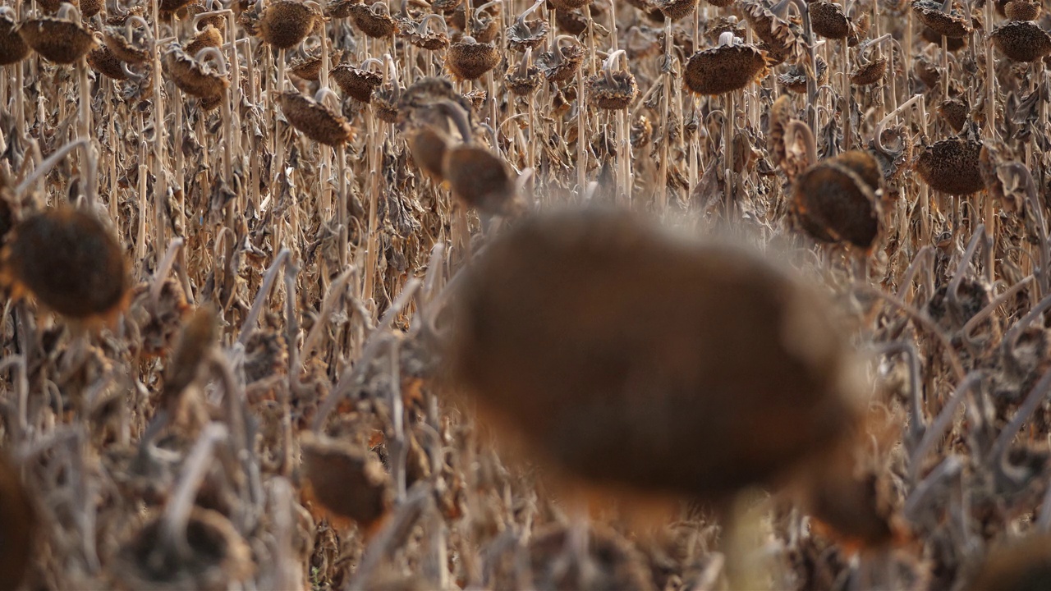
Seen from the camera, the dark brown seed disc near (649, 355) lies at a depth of 0.699 m.
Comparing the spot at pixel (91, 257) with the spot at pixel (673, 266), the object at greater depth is the spot at pixel (91, 257).
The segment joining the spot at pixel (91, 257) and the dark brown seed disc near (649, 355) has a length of 0.304 m.
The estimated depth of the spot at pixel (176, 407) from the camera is 0.803 m.
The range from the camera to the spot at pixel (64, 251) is 0.830 m.
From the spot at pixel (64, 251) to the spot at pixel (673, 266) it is 0.321 m.
